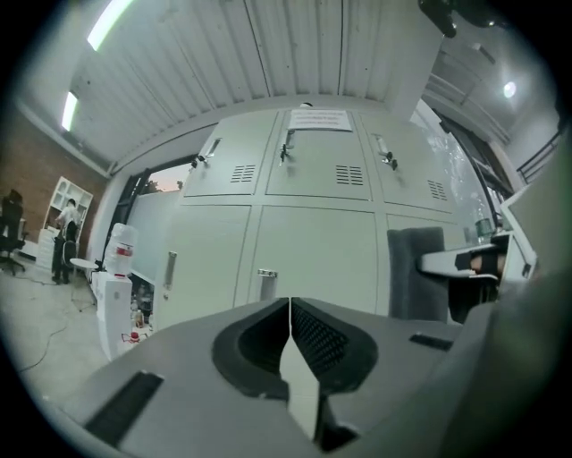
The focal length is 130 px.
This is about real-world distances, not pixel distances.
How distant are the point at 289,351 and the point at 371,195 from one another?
38.7cm

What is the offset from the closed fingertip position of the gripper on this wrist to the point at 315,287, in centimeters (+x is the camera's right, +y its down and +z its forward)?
(4.8, 5.9, 13.8)

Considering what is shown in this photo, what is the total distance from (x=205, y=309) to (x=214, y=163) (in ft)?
1.440

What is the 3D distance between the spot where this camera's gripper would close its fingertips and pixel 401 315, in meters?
0.153

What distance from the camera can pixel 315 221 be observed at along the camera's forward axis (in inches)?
11.37

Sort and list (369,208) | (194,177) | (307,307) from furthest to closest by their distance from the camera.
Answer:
1. (194,177)
2. (369,208)
3. (307,307)

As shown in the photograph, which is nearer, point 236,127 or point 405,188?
point 405,188

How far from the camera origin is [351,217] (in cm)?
28.0

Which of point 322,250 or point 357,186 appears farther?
point 357,186

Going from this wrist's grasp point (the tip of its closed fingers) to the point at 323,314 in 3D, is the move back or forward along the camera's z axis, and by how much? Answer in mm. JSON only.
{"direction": "back", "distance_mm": 36}

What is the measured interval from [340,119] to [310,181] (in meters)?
0.318

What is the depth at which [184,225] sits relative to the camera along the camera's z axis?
0.338 meters

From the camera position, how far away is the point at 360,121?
38.0 cm

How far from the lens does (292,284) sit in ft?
0.837

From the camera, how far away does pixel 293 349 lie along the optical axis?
214mm

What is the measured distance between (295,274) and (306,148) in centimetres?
34.4

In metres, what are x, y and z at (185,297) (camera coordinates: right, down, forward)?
(-0.257, 0.171, 0.274)

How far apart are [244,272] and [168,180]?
2.393m

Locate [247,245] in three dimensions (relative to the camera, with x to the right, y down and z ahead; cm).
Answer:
(-8.9, 3.5, 29.4)

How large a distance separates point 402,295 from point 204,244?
15.98 inches

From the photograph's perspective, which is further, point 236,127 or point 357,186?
point 236,127

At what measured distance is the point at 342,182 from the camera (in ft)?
1.015

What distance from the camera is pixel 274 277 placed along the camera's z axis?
264mm

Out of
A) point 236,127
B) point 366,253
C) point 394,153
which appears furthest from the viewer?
point 236,127

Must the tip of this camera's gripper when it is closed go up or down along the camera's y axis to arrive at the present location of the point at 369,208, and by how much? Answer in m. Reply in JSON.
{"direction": "up", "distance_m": 0.102}

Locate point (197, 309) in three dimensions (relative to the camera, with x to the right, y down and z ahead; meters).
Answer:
(-0.216, 0.192, 0.261)

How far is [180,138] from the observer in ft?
4.505
